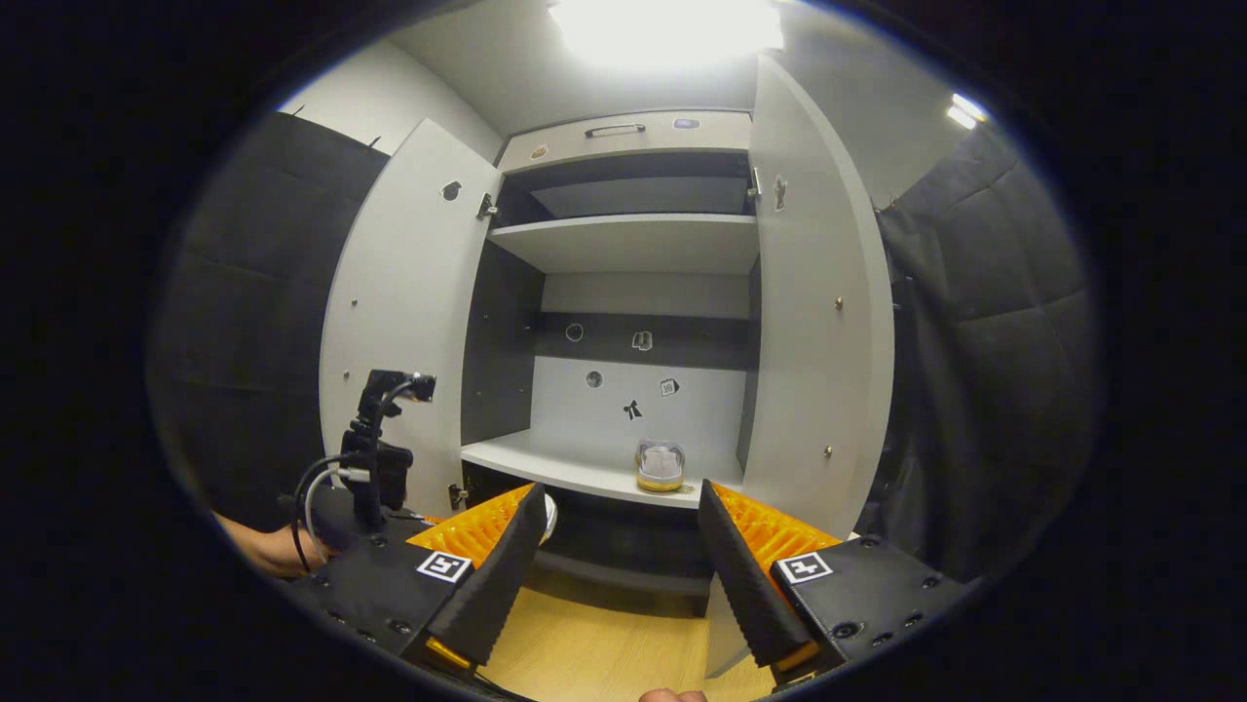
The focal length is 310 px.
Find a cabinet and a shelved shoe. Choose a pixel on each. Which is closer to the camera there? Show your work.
Cabinet: at (623, 243), depth ≈ 52.5 cm
Shelved shoe: at (661, 465), depth ≈ 39.9 cm
Compare the depths: 39.9 < 52.5
Answer: shelved shoe
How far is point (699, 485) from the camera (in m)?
0.435
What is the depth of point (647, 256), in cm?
58.9
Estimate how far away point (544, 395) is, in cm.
72.8
